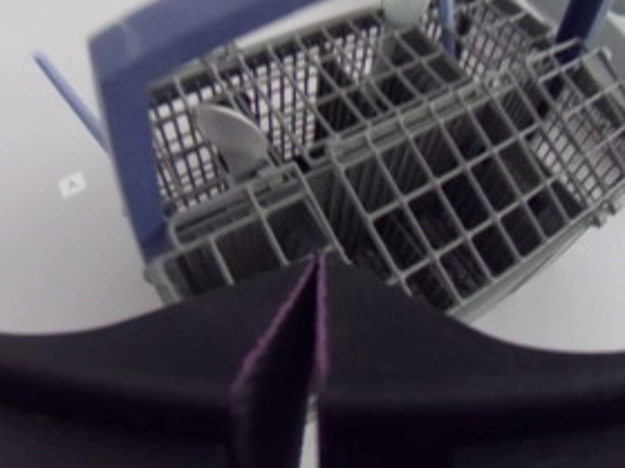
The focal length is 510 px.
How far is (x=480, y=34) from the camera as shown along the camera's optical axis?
232 mm

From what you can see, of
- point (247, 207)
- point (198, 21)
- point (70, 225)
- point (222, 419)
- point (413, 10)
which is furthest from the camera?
point (70, 225)

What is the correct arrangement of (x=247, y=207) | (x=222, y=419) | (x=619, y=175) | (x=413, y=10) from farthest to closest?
(x=413, y=10)
(x=619, y=175)
(x=247, y=207)
(x=222, y=419)

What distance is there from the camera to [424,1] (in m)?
0.219

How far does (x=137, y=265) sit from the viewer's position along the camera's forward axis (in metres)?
0.293

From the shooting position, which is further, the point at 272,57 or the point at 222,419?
the point at 272,57

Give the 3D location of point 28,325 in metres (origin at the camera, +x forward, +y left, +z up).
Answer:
(0.270, 0.170, -0.062)

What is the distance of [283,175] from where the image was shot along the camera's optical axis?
175mm

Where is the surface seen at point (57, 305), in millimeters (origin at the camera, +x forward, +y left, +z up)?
(278, 153, -49)

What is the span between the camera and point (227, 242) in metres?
0.166

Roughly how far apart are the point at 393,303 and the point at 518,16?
0.212 meters

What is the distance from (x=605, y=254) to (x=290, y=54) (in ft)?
0.815

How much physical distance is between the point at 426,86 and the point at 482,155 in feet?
0.151

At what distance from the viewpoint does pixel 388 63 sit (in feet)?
0.728

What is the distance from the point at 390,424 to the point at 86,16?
0.457 m

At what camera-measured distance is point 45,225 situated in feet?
0.989

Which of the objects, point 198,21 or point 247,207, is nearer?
point 198,21

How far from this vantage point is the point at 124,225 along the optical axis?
305 millimetres

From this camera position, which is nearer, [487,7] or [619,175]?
[619,175]

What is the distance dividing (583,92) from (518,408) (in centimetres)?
22.2

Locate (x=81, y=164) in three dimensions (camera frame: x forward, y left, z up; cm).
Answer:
(32.3, 15.9, 4.2)

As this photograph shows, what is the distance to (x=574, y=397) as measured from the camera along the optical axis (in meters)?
0.038

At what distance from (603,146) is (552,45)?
0.057 meters
